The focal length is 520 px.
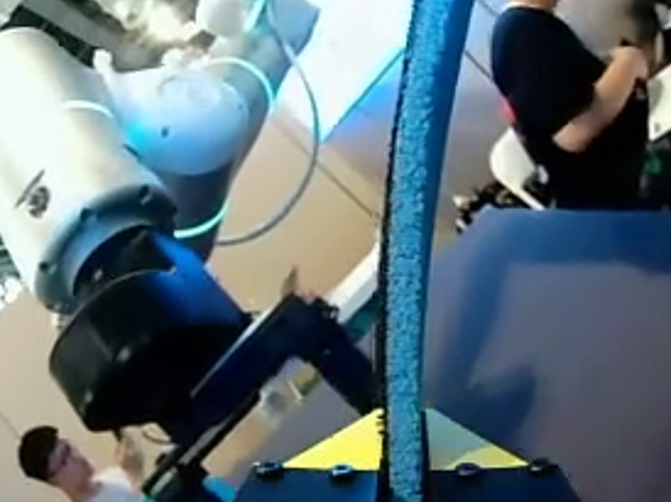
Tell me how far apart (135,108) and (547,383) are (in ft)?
1.31

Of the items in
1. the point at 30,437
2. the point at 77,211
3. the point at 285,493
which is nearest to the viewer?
the point at 285,493

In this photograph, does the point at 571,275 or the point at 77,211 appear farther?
the point at 571,275

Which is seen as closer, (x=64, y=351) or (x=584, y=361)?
(x=64, y=351)

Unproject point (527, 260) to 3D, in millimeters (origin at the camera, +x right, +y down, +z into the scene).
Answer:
(255, 15, 658)

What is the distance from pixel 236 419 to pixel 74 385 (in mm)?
92

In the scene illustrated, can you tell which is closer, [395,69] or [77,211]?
[77,211]

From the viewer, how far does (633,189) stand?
3.294 feet

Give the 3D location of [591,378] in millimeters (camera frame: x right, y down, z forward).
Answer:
(202, 106, 373)

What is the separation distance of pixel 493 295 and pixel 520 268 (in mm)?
52

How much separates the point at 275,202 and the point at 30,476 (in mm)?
1566

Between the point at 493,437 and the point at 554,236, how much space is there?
321 mm

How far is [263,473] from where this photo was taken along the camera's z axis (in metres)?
0.09

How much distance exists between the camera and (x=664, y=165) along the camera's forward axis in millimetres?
896

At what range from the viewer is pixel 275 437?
3.198ft

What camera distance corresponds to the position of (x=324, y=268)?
7.690 ft

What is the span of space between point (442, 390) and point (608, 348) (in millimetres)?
236

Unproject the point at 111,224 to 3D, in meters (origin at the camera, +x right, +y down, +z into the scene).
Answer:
(-0.112, -0.012, 0.241)

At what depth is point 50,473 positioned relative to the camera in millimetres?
1497

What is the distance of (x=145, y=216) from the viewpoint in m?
0.26

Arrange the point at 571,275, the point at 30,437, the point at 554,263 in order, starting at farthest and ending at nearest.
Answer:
the point at 30,437 > the point at 554,263 > the point at 571,275

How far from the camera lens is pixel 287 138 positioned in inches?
90.26

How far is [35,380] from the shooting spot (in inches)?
87.31
